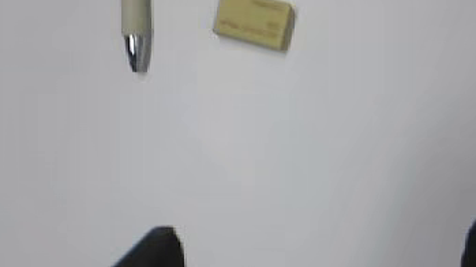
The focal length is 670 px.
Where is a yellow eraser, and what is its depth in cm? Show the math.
Pixel: (248, 17)
Endpoints: (218, 9), (291, 29)
Size in the image = √((291 - 218)² + (29 - 9)²) = 76 px
True size ≈ 3.3 cm
Distance from the camera = focal length · true size / size in the image = 670 · 3.3 / 76 = 29.1 cm
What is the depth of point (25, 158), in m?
0.311
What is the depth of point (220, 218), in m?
0.308
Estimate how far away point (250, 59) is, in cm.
30.8
